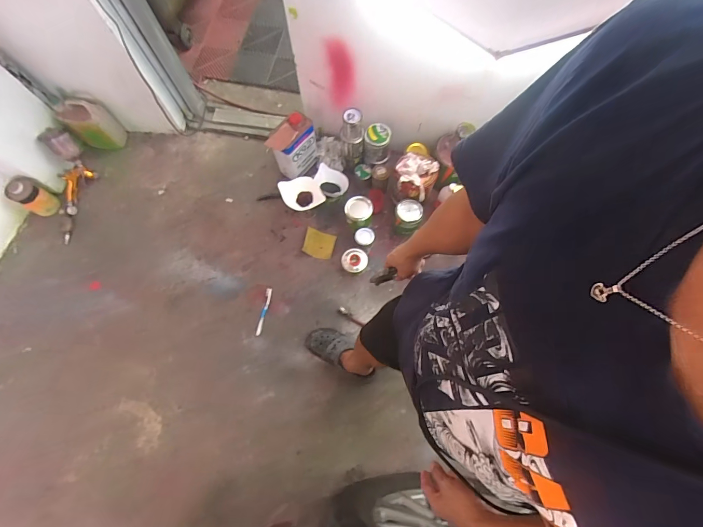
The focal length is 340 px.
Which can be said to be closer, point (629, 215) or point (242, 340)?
point (629, 215)

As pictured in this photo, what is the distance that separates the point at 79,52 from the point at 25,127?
0.400 meters

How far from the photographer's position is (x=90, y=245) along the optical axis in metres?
1.476

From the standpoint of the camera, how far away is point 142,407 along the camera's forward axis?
4.126ft

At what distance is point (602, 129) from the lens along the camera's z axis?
188 millimetres

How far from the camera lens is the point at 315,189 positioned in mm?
1371

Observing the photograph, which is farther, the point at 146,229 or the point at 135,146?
the point at 135,146

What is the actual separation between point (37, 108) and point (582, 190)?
1.937m

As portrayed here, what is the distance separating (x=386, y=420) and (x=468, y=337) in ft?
3.384

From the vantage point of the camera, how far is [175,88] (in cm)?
144.0

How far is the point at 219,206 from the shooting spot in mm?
1525

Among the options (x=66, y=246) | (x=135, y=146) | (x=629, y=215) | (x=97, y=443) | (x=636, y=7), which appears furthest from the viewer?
(x=135, y=146)

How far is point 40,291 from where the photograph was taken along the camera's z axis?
1.355 m

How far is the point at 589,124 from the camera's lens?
0.194 m

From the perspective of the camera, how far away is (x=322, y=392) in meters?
1.241

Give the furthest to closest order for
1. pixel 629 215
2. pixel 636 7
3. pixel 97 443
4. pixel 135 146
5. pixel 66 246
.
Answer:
pixel 135 146 > pixel 66 246 > pixel 97 443 > pixel 636 7 > pixel 629 215

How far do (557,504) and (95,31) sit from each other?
5.410ft

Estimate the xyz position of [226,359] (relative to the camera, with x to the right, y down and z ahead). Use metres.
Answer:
(-0.466, 0.358, 1.266)

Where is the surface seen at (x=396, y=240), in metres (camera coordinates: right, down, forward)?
(0.189, -0.096, 1.440)

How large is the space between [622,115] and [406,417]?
3.892ft

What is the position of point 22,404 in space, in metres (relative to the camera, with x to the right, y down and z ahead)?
(-1.185, 0.509, 1.226)

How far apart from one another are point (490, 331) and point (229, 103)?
1.822 meters

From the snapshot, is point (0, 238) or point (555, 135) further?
point (0, 238)
